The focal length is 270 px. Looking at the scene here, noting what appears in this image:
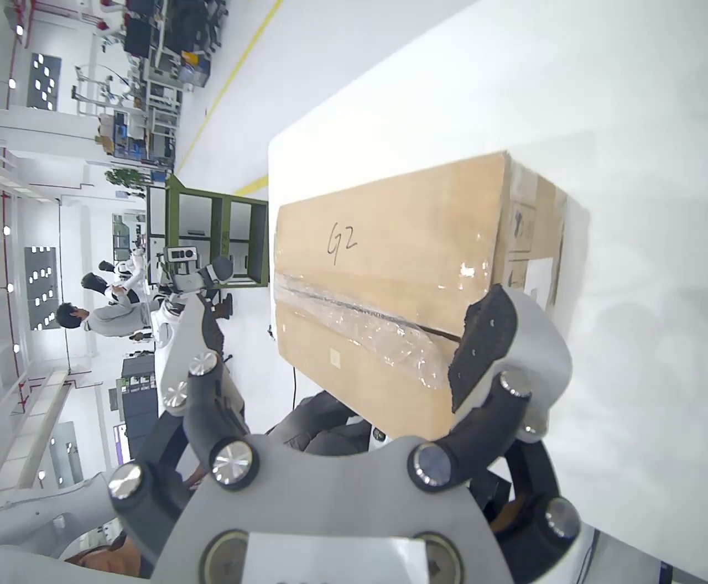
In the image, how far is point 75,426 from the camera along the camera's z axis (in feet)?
13.79

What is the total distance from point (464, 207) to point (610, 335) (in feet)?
0.69

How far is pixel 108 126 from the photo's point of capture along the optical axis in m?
4.59

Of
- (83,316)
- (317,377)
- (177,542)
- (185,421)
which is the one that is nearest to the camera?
(177,542)

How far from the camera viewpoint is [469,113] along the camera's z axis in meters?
0.32

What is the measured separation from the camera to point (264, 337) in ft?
8.20

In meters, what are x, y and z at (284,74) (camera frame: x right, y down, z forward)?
(-0.513, -1.792, 2.170)

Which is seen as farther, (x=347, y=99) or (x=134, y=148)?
(x=134, y=148)

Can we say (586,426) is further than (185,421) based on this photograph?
Yes

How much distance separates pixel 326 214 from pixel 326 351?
160 mm

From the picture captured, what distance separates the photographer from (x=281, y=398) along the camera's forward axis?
220.3 centimetres

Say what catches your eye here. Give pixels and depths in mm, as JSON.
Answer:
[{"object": "box", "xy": [387, 254], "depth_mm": 229}]

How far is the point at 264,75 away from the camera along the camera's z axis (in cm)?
245.2

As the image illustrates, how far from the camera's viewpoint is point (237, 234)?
2127mm

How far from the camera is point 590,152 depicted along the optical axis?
0.23 m

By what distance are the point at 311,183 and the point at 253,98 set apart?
109.42 inches

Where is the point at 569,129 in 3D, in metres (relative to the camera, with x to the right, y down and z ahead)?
(0.224, -0.153, 0.239)

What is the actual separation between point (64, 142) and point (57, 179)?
73.0cm
